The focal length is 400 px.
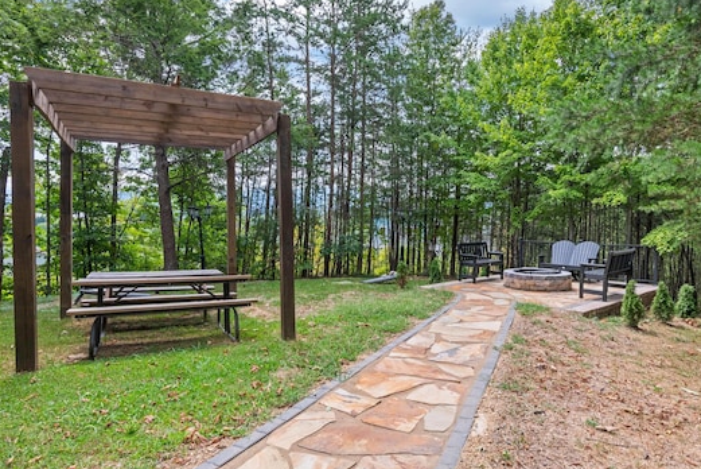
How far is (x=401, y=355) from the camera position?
3514mm

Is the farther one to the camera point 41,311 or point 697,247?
point 41,311

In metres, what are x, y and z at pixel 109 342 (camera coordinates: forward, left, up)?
(4.12, 2.38, -1.08)

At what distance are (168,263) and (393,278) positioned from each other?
4.71m

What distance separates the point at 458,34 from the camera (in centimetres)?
1192

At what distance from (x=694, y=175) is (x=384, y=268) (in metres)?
10.6

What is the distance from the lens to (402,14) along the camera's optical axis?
10.6m

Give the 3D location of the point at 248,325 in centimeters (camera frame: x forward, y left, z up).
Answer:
(471, 117, -106)

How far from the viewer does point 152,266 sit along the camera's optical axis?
438 inches

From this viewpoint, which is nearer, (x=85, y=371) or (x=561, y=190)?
(x=85, y=371)

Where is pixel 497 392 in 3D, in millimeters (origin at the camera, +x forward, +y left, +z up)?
(2681, -1014, -1088)

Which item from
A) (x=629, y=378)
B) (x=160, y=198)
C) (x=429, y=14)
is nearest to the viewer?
(x=629, y=378)

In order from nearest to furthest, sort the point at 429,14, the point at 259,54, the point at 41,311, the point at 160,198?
the point at 41,311, the point at 160,198, the point at 259,54, the point at 429,14

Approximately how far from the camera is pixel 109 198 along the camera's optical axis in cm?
1014

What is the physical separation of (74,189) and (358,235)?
6784 millimetres

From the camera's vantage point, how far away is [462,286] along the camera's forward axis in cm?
727

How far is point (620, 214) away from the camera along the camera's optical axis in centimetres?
1134

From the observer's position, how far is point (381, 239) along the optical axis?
12259mm

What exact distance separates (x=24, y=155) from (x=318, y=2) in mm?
8715

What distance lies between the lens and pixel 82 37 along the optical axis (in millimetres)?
7790

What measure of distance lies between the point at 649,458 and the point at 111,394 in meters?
3.18

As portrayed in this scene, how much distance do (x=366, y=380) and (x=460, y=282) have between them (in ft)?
17.3

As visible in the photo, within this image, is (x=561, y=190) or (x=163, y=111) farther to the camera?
(x=561, y=190)
